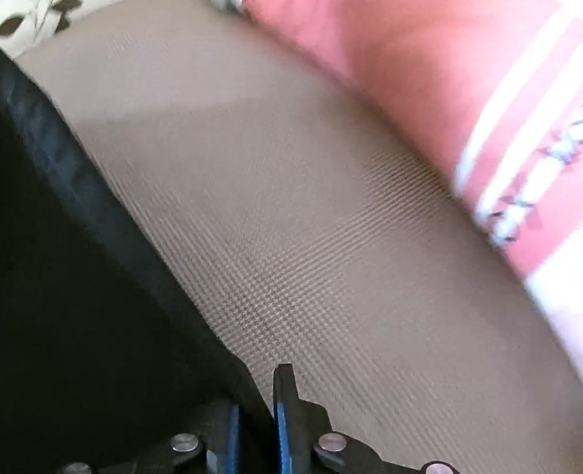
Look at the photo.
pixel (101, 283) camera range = 0.173 m
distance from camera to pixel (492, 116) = 0.172 m
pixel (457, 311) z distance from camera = 0.194 m
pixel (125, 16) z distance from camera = 0.395 m
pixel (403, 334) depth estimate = 0.187 m
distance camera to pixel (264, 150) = 0.250 m
